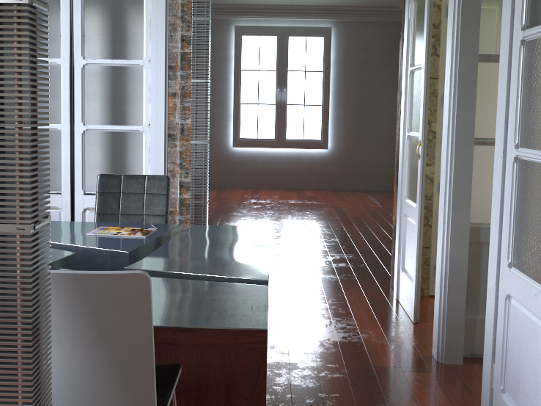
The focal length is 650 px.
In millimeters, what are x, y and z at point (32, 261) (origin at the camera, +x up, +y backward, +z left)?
(-103, -1156, 425)

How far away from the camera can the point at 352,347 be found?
367 centimetres

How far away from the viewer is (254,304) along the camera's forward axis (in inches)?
86.1

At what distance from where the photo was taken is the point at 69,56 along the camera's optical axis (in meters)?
4.19

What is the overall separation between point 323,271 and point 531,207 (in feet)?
10.3

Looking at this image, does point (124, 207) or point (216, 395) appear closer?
point (216, 395)

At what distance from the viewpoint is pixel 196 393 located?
8.10 feet

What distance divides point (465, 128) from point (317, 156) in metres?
7.55

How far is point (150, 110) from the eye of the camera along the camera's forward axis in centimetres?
423

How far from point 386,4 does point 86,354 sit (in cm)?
944

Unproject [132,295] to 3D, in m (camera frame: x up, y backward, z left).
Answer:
(-0.22, -1.55, 0.33)

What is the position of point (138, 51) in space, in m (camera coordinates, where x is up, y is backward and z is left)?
(1.08, -4.53, 0.93)

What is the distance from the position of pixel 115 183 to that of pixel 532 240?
2.33 m

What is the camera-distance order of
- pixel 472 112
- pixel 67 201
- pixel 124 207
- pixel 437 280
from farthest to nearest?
pixel 67 201 > pixel 124 207 > pixel 437 280 > pixel 472 112

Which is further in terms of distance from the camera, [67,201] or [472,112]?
[67,201]

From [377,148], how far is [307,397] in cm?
815

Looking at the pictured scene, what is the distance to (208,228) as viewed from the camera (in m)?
3.53

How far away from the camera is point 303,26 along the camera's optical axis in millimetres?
10533

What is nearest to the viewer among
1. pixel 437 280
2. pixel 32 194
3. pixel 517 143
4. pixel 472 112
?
pixel 32 194

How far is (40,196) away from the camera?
1215mm

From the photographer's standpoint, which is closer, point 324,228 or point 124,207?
point 124,207

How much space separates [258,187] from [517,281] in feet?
28.2

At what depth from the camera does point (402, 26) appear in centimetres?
465
